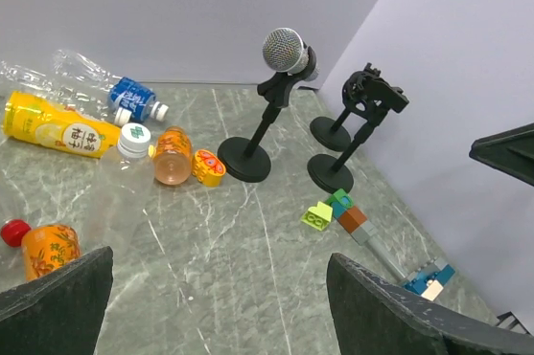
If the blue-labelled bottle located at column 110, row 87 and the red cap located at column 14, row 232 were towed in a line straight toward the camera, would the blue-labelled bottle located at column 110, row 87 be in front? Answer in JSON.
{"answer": "no"}

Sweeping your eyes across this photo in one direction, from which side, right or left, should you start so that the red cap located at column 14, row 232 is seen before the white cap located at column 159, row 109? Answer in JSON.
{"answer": "left"}

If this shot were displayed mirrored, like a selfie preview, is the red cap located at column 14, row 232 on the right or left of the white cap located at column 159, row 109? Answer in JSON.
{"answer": "right"}

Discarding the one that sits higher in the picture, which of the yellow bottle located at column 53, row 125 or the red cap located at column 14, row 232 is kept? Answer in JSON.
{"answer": "the red cap"}

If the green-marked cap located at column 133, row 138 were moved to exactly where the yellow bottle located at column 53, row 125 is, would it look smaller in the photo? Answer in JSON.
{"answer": "yes"}

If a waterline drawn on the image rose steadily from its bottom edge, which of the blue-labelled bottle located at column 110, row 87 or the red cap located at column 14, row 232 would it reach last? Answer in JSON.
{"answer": "the blue-labelled bottle"}

